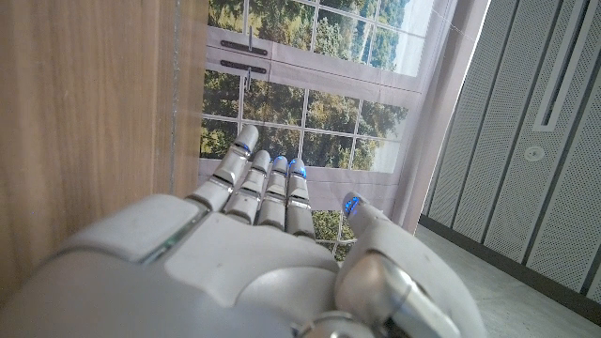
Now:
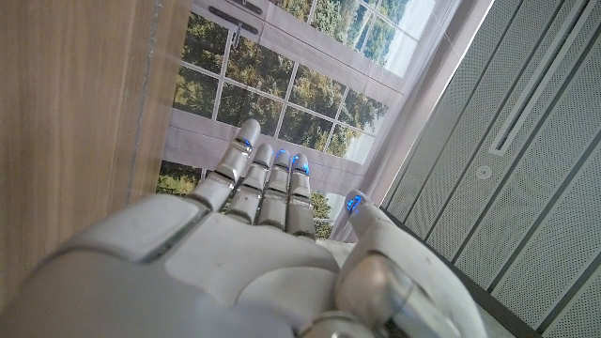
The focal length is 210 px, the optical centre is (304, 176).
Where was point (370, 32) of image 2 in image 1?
[373, 42]
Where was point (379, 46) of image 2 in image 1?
[386, 53]
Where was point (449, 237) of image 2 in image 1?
[510, 234]
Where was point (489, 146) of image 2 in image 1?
[533, 124]
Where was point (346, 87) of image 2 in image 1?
[359, 100]
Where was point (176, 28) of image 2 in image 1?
[194, 87]
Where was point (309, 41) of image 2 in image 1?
[315, 67]
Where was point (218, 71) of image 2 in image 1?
[236, 115]
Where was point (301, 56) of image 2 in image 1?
[310, 82]
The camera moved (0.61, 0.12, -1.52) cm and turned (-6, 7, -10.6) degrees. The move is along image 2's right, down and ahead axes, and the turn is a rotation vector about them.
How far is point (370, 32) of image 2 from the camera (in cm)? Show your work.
In image 1: (373, 42)
Lens distortion: small, but non-square pixels can throw off triangulation
Estimated depth ≈ 67.7 cm
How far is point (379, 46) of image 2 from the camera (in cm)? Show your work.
In image 1: (386, 53)
Lens distortion: small, but non-square pixels can throw off triangulation
Estimated depth ≈ 70.3 cm
